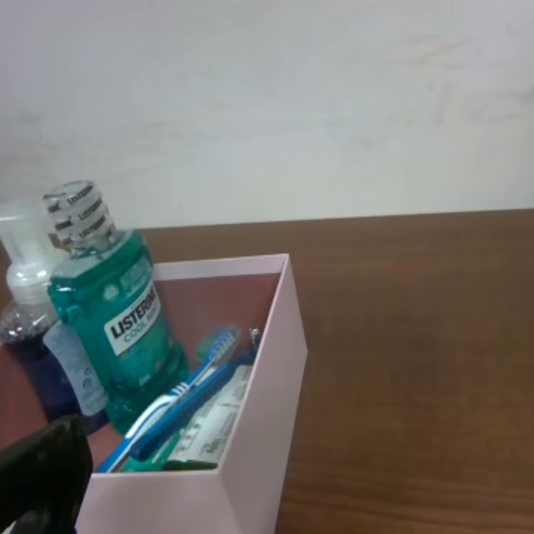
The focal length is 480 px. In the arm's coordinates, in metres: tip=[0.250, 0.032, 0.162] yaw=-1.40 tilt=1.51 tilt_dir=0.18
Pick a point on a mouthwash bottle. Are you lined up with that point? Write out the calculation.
Mouthwash bottle: at (114, 335)
Where the gripper would land if lowered vertically: below the picture
Offset right in the picture ≈ -0.143 m
Offset up in the picture ≈ 0.180 m
Picture right, in the arm's axes = (cos(yaw), sin(yaw)) = (cos(-1.40), sin(-1.40)) = (0.170, -0.985)
Picture up, in the arm's axes = (-sin(yaw), cos(yaw)) = (0.985, 0.170)
Move = offset right * picture right + offset up * picture up = -0.143 * (0.170, -0.985) + 0.180 * (0.985, 0.170) = (0.153, 0.171) m
Goal = tip + move = (0.250, 0.032) + (0.153, 0.171) = (0.403, 0.203) m
Distance to move = sqrt(0.153^2 + 0.171^2) = 0.229 m
Lined up (within 0.02 m)? 0.229 >= 0.02, so no
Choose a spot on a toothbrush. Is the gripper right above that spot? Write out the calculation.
Toothbrush: at (157, 408)
Where the gripper would land if lowered vertically: below the picture
Offset right in the picture ≈ -0.132 m
Offset up in the picture ≈ 0.176 m
Picture right, in the arm's axes = (cos(yaw), sin(yaw)) = (cos(-1.40), sin(-1.40)) = (0.170, -0.985)
Picture up, in the arm's axes = (-sin(yaw), cos(yaw)) = (0.985, 0.170)
Move = offset right * picture right + offset up * picture up = -0.132 * (0.170, -0.985) + 0.176 * (0.985, 0.170) = (0.151, 0.160) m
Goal = tip + move = (0.250, 0.032) + (0.151, 0.160) = (0.401, 0.192) m
Distance to move = sqrt(0.151^2 + 0.160^2) = 0.220 m
Lined up (within 0.02 m)? 0.220 >= 0.02, so no
